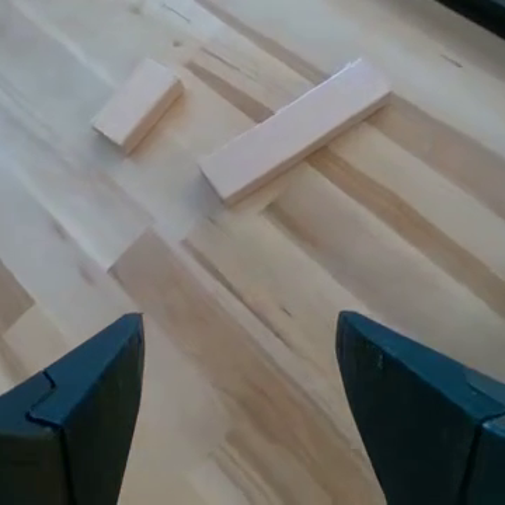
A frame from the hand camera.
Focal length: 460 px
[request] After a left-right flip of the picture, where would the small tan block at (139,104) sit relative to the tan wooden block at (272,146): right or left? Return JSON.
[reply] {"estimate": "right"}
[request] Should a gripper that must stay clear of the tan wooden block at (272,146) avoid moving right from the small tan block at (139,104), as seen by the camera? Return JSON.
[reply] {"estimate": "yes"}
